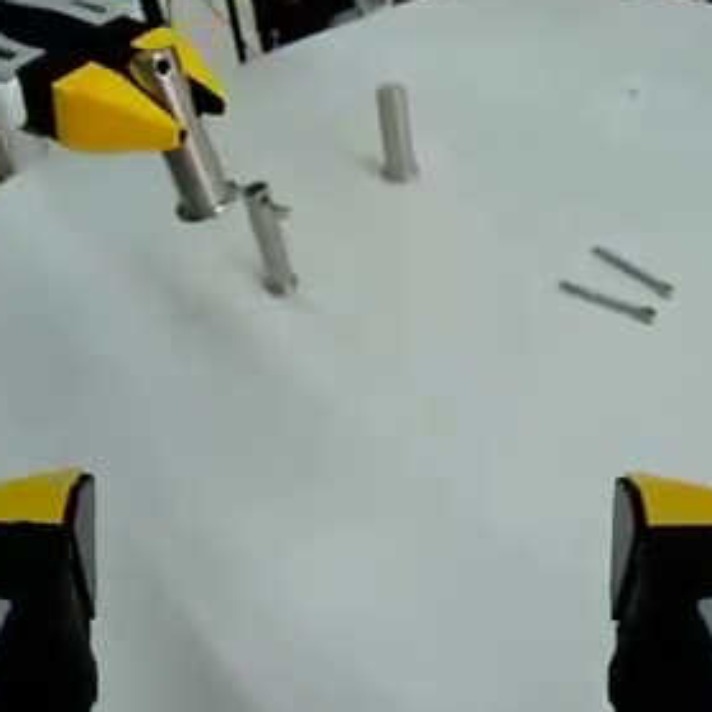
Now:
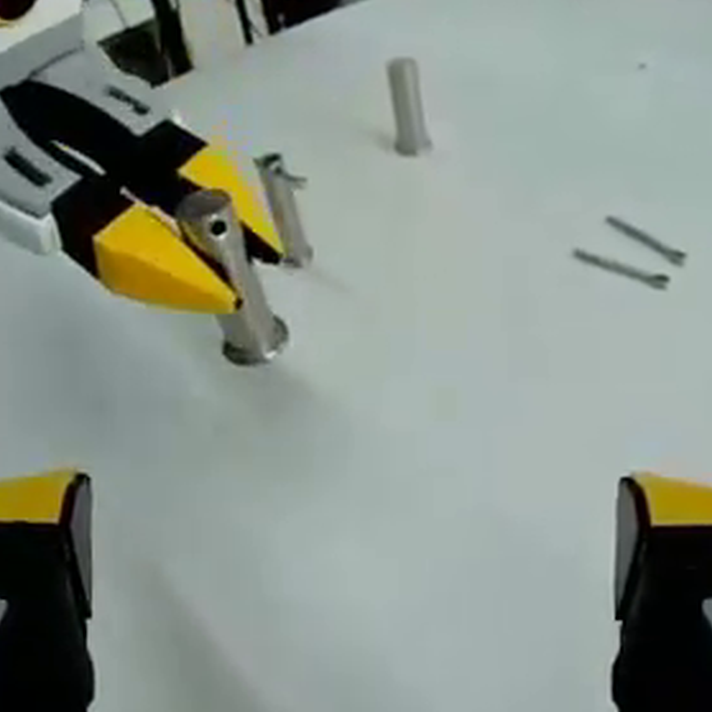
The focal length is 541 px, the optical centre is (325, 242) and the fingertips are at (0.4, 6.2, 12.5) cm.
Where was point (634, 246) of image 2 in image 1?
[620, 278]
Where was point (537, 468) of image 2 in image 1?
[523, 491]
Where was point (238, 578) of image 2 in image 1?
[226, 589]
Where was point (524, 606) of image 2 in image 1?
[512, 620]
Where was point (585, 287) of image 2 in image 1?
[572, 317]
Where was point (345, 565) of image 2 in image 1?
[333, 578]
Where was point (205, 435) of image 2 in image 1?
[193, 449]
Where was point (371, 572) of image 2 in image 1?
[358, 586]
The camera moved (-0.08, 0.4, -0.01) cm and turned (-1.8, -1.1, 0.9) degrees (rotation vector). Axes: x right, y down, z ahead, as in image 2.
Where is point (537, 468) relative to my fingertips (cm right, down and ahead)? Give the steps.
Match in image 1: (523, 491)
Lens distortion: too large to triangulate
Depth by eye ≈ 17.1 cm
Right of the camera ≈ 7.6 cm
Down from the camera ≈ 8.1 cm
Offset = (right, down, depth) − fingertips = (7.6, 8.1, 17.1) − (0.4, 6.2, 12.5) = (7.2, 1.9, 4.6) cm
Would closing now pinch that exact spot? no
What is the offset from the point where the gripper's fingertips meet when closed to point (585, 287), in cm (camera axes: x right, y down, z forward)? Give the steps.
Match in image 1: (572, 317)
Lens distortion: too large to triangulate
Depth by eye ≈ 23.5 cm
Right of the camera ≈ 12.3 cm
Down from the camera ≈ 2.1 cm
Offset = (right, down, depth) − fingertips = (12.3, 2.1, 23.5) − (0.4, 6.2, 12.5) = (11.9, -4.1, 11.0) cm
Would closing now pinch that exact spot? no
